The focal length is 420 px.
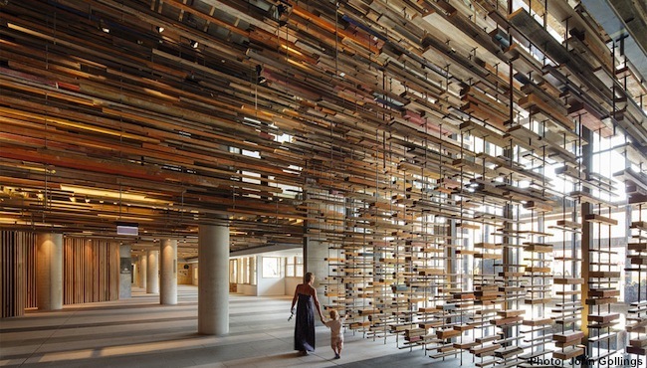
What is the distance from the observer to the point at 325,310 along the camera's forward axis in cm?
1001

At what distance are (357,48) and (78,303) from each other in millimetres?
18371

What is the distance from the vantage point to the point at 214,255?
30.4 feet

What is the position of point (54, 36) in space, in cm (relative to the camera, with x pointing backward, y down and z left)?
(-432, -151, 275)

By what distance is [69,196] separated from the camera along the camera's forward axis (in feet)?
24.3

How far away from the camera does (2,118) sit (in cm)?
495

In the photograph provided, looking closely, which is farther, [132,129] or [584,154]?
[584,154]

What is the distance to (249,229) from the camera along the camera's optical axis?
31.8 ft

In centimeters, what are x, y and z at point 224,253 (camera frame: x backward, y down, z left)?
(-937, 153, 219)

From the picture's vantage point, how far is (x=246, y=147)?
639 cm

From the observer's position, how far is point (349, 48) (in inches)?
218

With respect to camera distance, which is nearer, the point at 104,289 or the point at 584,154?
the point at 584,154

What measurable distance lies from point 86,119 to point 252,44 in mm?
2196

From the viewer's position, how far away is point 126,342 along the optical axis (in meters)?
8.70

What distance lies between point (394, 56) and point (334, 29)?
2.89 feet

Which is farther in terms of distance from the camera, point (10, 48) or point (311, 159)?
point (311, 159)

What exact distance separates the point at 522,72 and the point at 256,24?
269 cm

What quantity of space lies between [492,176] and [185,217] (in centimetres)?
544

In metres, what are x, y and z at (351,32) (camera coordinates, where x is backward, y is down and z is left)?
(-5.30, -1.90, -0.36)

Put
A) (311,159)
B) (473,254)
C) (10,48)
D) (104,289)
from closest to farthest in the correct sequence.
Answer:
1. (10,48)
2. (473,254)
3. (311,159)
4. (104,289)

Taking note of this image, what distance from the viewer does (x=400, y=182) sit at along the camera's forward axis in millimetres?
8742

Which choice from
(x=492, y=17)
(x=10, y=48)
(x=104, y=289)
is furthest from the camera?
(x=104, y=289)

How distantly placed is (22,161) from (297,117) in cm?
362
